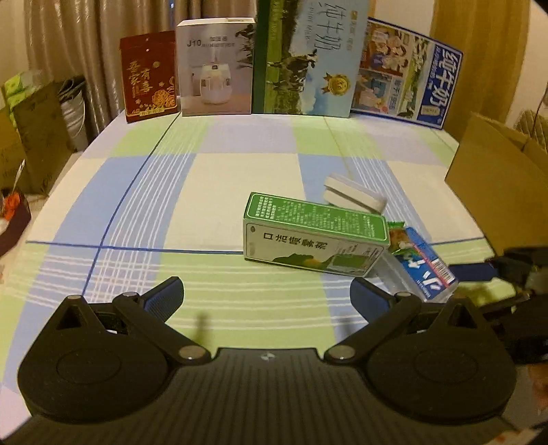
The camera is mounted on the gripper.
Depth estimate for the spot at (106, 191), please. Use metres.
0.280m from the camera.
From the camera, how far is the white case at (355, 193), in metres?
0.220m.
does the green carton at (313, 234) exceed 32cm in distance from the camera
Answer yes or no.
no
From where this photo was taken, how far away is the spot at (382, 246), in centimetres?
The spot at (382, 246) sits about 18.2cm away.
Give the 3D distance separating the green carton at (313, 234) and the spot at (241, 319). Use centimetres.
The distance is about 8.4cm.
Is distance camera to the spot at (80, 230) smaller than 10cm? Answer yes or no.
no
